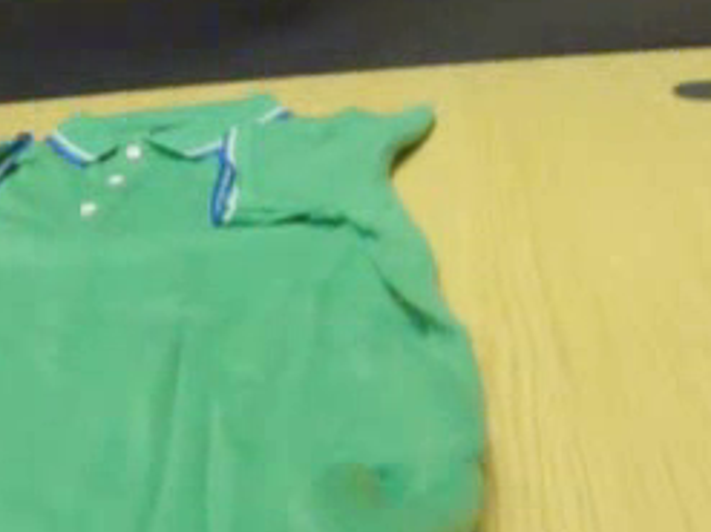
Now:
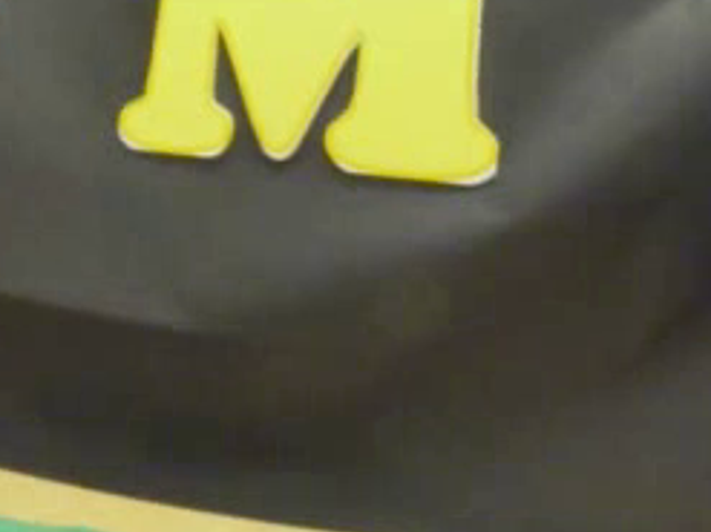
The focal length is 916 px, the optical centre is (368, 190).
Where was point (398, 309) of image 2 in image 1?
out of view
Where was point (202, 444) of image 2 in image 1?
[206, 24]
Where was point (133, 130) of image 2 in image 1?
out of view
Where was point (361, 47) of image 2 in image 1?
out of view
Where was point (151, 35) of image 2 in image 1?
out of view
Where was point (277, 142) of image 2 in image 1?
out of view
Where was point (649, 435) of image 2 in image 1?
out of view
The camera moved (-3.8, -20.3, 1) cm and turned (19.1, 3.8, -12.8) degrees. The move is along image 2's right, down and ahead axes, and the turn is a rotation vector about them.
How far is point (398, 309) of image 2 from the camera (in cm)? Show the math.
In image 1: out of view, so can't triangulate
Estimated depth ~ 78.0 cm
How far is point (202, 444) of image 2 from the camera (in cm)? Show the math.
In image 1: (206, 24)
Lens distortion: too large to triangulate
Estimated depth ~ 82.3 cm
